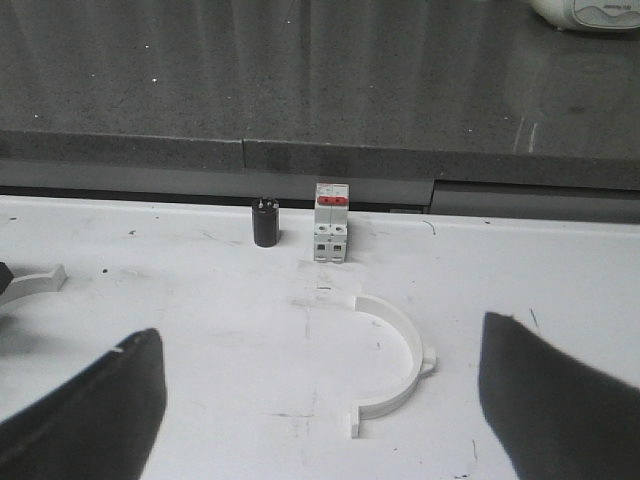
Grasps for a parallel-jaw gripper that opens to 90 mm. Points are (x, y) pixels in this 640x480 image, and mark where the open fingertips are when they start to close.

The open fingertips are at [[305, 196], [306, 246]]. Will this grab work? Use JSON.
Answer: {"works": false, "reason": "slips"}

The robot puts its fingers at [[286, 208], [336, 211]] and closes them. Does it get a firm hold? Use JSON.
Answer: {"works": false, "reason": "finger_hits_object"}

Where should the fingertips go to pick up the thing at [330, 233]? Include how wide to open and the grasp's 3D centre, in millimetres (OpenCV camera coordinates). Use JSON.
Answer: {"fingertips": [[305, 217], [356, 219]], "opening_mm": 56, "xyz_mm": [15, -11, 534]}

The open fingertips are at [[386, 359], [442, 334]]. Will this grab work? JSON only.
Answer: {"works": true}

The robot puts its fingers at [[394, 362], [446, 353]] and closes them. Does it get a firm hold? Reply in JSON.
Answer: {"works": true}

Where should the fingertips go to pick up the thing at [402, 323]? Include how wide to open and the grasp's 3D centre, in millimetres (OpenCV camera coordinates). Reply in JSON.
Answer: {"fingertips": [[400, 360], [446, 365]], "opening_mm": 41, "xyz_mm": [94, 120, 439]}

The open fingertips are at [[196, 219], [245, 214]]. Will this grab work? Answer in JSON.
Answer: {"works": false, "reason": "misses"}

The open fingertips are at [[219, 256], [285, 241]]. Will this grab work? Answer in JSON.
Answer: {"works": false, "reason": "misses"}

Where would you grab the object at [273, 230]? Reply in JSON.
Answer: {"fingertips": [[233, 231], [297, 220]]}

